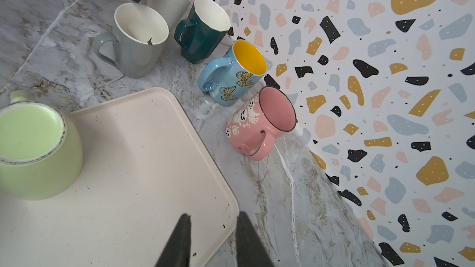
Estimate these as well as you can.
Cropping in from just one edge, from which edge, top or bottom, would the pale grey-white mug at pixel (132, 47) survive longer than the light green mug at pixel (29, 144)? bottom
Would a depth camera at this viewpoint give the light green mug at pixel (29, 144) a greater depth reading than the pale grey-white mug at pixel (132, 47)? no
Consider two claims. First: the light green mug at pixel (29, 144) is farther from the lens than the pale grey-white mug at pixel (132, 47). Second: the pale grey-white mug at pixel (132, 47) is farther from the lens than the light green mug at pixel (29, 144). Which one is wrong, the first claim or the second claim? the first claim
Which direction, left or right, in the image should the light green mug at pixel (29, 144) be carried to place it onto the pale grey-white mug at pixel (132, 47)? right
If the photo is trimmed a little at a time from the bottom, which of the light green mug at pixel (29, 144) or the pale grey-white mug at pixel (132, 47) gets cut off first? the light green mug
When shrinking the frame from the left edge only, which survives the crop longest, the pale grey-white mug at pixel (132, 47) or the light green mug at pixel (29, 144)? the pale grey-white mug
